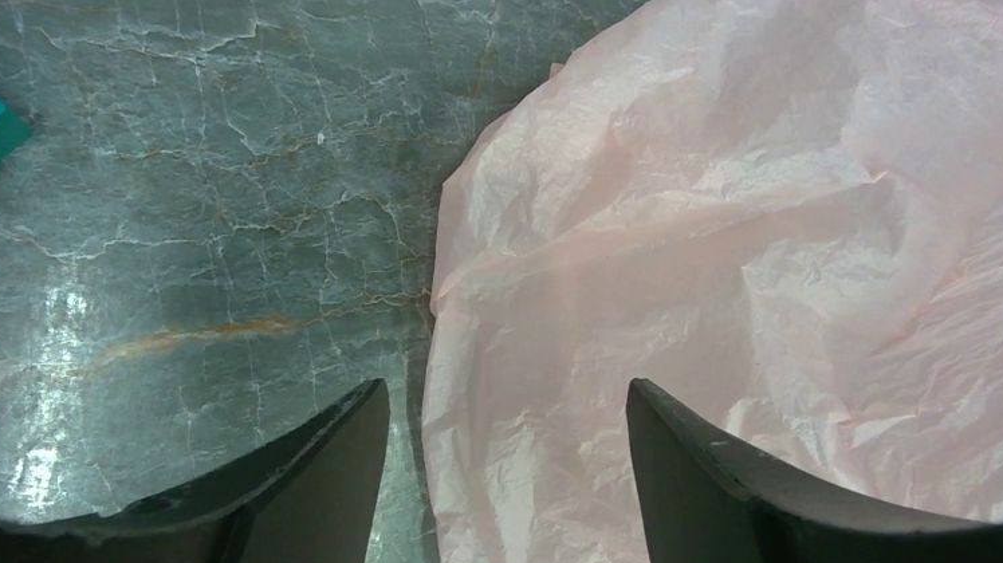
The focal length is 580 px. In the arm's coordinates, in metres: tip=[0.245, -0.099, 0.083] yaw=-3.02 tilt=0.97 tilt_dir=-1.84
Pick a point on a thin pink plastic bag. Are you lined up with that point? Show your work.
Thin pink plastic bag: at (755, 219)
Spot straight below the gripper: (410, 370)
Gap right in the image ≈ 0.090 m
Gap up in the image ≈ 0.051 m
Image right, in the arm's axes = (cos(yaw), sin(yaw)) = (cos(-3.02), sin(-3.02)) = (-0.993, -0.121)
Image up, in the arm's axes = (-sin(yaw), cos(yaw)) = (0.121, -0.993)
Move = gap right * image right + gap up * image up = 0.090 * (-0.993, -0.121) + 0.051 * (0.121, -0.993) = (-0.083, -0.062) m
New position = tip + move = (0.245, -0.099) + (-0.083, -0.062) = (0.162, -0.161) m
Length of the move = sqrt((-0.083)^2 + (-0.062)^2) = 0.104 m
Lined up (within 0.02 m)? 0.104 >= 0.02, so no
